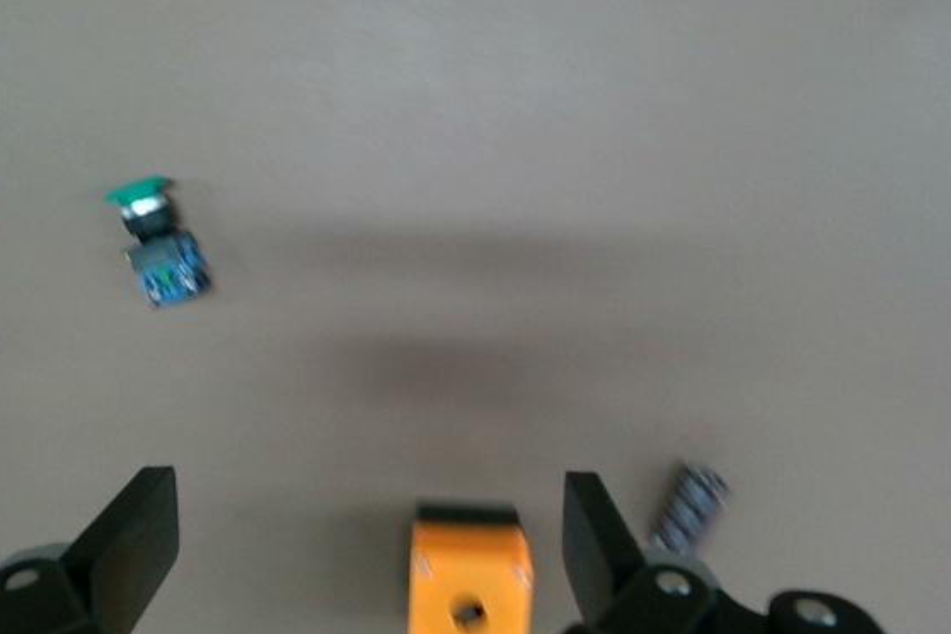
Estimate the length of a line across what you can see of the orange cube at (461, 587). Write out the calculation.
True span ≈ 7.6 cm
Opposite edges: (410, 586), (533, 589)
Span in pixels = √((533 - 410)² + (589 - 586)²) = 123 px
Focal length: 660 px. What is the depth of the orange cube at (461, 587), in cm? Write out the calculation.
Depth = focal length · true span / span in pixels = 660 · 7.6 / 123 = 40.8 cm
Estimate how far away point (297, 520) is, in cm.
47.1
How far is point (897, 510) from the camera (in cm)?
45.7
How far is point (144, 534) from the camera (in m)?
0.13
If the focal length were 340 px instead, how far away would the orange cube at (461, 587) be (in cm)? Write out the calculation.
Depth = focal length · true span / span in pixels = 340 · 7.6 / 123 = 21.0 cm
